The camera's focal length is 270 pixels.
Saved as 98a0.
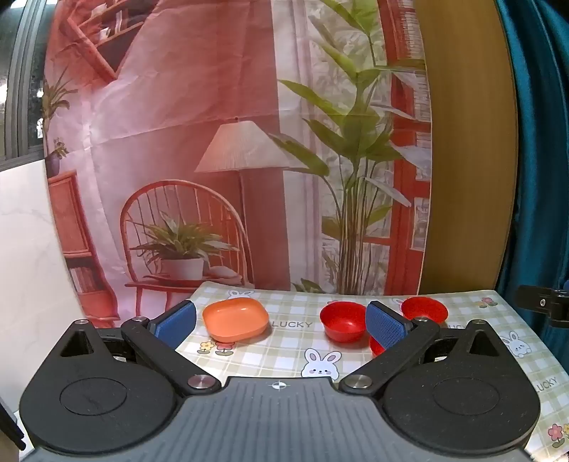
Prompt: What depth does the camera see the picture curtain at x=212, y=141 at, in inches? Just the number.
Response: 24

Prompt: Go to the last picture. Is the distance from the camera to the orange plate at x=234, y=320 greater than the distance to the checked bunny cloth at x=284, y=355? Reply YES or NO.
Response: YES.

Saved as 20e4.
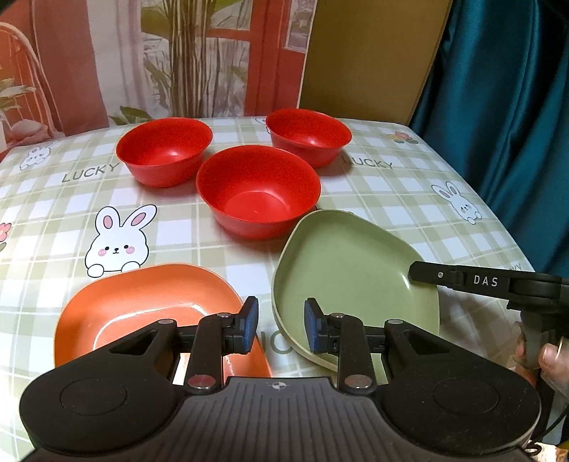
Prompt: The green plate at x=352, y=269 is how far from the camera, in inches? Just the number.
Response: 9

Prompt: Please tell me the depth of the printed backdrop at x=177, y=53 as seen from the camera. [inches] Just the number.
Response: 14

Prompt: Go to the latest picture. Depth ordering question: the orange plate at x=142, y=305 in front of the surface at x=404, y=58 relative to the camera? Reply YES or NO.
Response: YES.

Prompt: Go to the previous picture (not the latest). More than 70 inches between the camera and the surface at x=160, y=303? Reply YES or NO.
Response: NO.

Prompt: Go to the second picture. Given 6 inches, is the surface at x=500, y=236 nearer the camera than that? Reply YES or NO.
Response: NO.

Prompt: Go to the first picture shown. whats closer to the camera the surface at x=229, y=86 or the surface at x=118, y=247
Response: surface at x=229, y=86

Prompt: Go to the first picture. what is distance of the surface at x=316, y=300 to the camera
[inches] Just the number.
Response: 27

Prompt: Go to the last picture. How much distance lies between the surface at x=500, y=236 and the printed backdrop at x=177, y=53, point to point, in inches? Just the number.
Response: 25

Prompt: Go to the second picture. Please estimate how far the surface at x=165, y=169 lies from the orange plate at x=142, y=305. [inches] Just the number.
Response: 6

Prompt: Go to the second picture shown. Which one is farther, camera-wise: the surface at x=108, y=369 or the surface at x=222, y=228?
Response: surface at x=222, y=228

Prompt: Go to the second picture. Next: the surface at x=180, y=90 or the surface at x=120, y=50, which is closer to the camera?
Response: surface at x=120, y=50

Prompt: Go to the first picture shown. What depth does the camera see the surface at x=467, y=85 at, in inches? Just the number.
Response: 20

